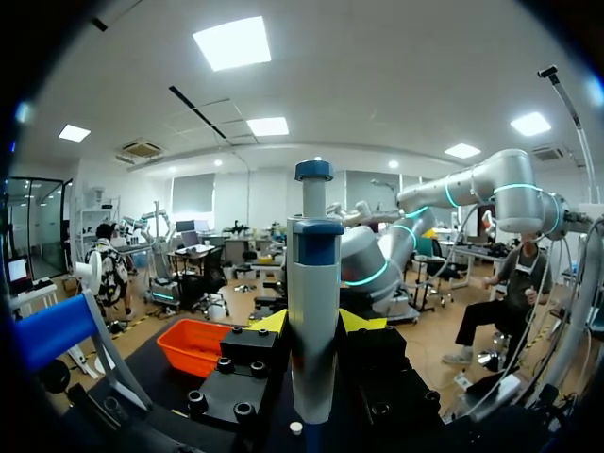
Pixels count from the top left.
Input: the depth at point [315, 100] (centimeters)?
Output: 208.5 cm
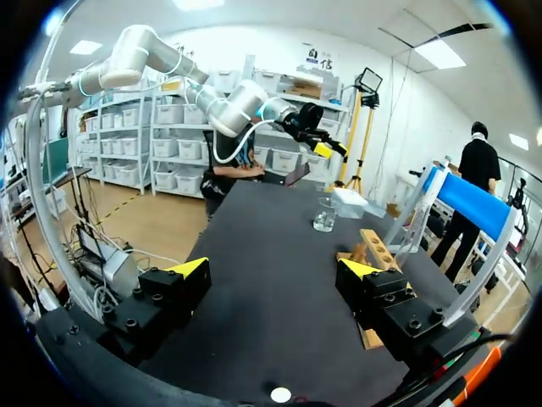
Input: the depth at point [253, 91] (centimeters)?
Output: 45.3 cm
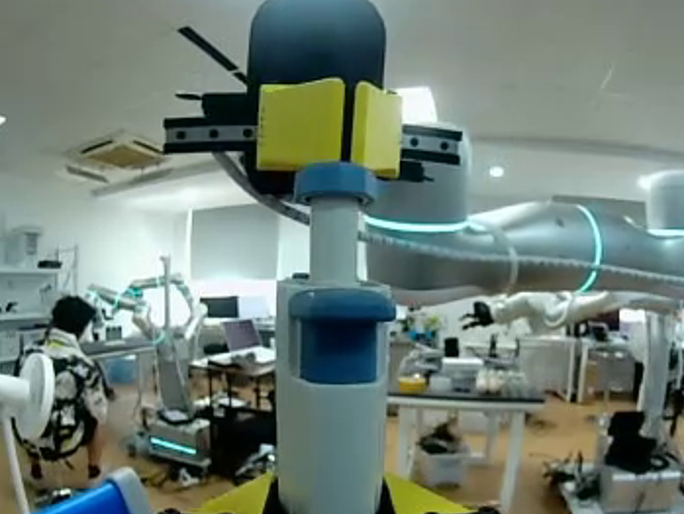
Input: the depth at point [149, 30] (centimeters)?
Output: 191.4 cm
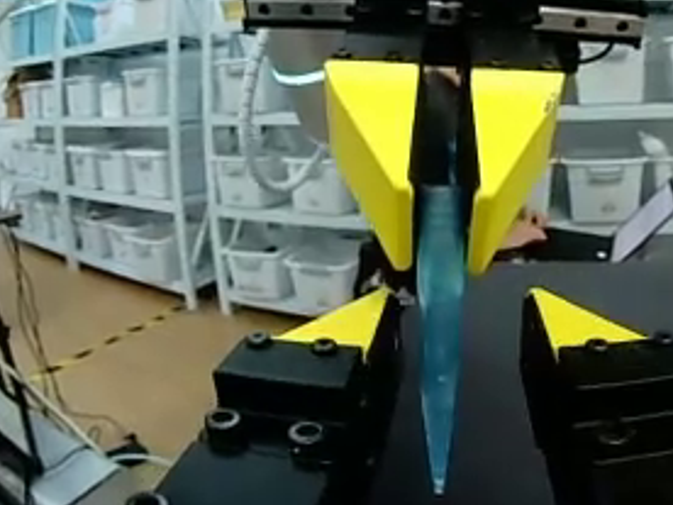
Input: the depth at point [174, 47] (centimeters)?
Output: 224.7 cm
